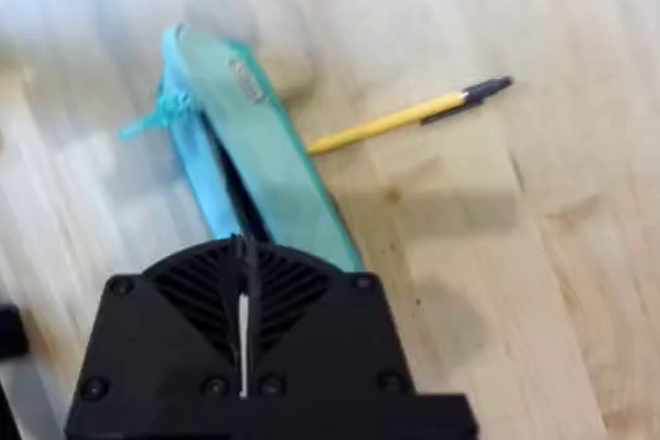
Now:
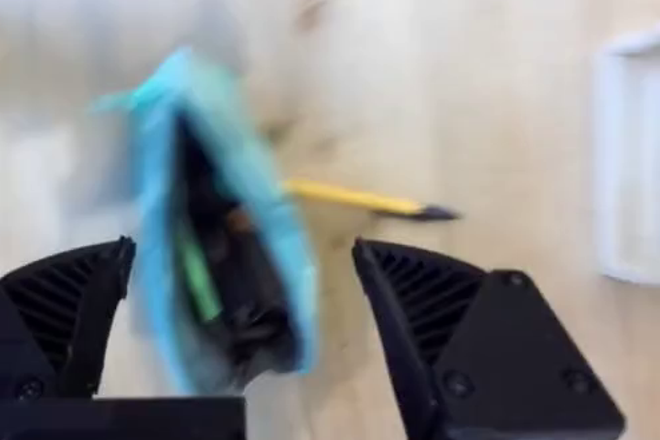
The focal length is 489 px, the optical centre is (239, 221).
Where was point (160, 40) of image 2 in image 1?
[176, 25]
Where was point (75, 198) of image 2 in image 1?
[120, 192]
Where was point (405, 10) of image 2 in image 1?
out of view
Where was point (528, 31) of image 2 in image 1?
out of view
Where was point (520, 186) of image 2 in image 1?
[593, 105]
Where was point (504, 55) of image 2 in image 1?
out of view
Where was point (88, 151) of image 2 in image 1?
[125, 145]
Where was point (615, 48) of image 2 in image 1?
out of view
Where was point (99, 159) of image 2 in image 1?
[136, 151]
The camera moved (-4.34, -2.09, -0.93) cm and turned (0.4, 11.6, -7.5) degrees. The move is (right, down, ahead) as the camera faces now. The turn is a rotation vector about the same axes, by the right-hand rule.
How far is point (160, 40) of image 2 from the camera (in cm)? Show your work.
Match in image 1: (176, 25)
Lens distortion: small
With the camera's turn undone = (176, 25) rotated by (-0.4, -11.6, 7.5) degrees = (100, 7)
Disparity in x = 100 - 160 = -60 px
Pixels from centre = 100 - 239 = -139 px
Depth = (focal length · move right - pixels from centre · move ahead) / disparity = (489 · (-4.34) - (-139) · (-0.93)) / (-60) = (-2122.26 - 129.27) / (-60) = -2251.53 / (-60) = 37.5 cm
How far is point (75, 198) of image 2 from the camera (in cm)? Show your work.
Match in image 1: (120, 192)
Lens distortion: small
With the camera's turn undone = (120, 192) rotated by (-0.4, -11.6, 7.5) degrees = (14, 170)
Disparity in x = 14 - 75 = -61 px
Pixels from centre = 14 - 239 = -225 px
Depth = (focal length · move right - pixels from centre · move ahead) / disparity = (489 · (-4.34) - (-225) · (-0.93)) / (-61) = (-2122.26 - 209.25) / (-61) = -2331.51 / (-61) = 38.2 cm
